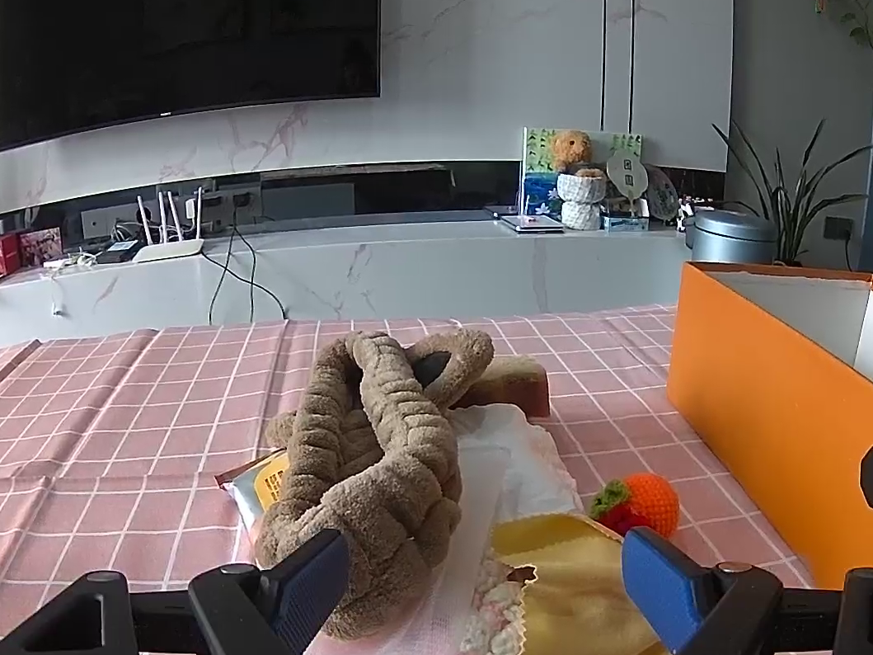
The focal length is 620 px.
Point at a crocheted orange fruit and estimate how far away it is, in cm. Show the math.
Location: (647, 499)
Opposite edges: (592, 500), (679, 506)
Size in the image = √((679 - 592)² + (506 - 500)²) = 87 px
Physical size ≈ 4.8 cm
Depth = focal length × physical size / size in the image = 620 × 4.8 / 87 = 34.2 cm
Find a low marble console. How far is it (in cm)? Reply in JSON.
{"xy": [317, 264], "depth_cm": 154.0}
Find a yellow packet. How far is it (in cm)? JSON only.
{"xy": [260, 483], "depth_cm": 33.2}
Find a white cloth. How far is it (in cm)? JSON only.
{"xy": [523, 462], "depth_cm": 33.0}
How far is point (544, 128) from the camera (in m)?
1.760
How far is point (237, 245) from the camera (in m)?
1.542
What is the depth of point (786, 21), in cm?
174.3
